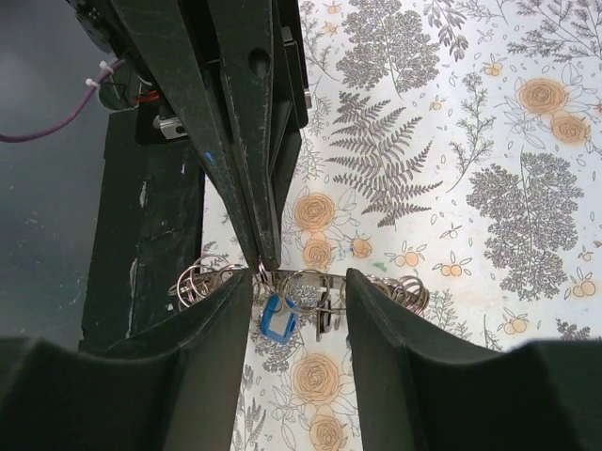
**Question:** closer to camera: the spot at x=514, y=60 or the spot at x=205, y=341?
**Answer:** the spot at x=205, y=341

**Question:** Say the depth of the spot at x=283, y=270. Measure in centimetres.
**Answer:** 33.4 centimetres

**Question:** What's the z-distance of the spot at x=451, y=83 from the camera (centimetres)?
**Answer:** 36.4 centimetres

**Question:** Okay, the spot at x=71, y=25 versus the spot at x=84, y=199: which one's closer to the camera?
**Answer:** the spot at x=84, y=199

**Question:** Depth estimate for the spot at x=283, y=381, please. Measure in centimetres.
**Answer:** 30.7 centimetres

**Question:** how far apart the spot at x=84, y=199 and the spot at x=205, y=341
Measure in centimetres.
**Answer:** 41.1 centimetres

